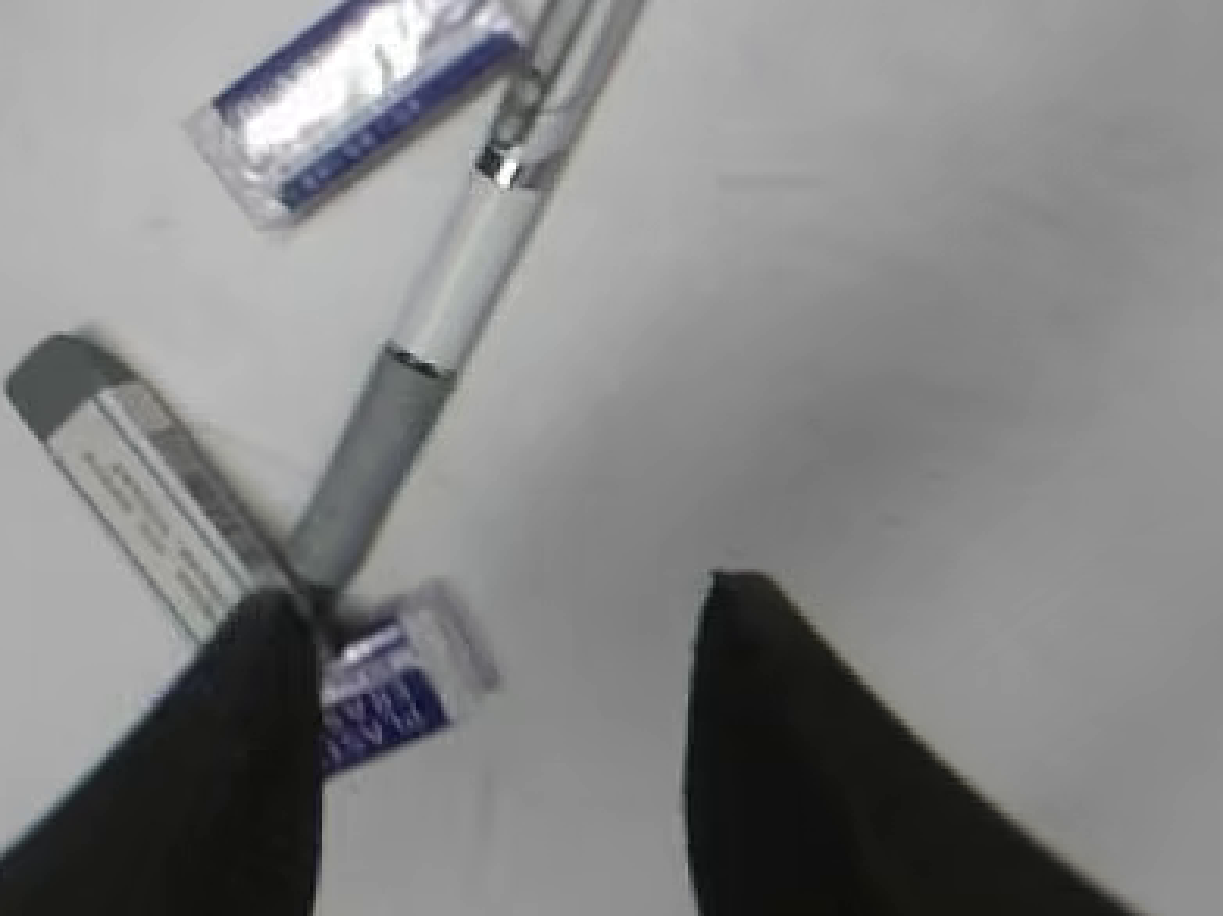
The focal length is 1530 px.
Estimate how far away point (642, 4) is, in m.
0.221
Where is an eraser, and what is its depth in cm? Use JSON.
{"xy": [411, 689], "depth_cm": 23.7}
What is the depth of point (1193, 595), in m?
0.233
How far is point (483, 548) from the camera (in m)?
0.238
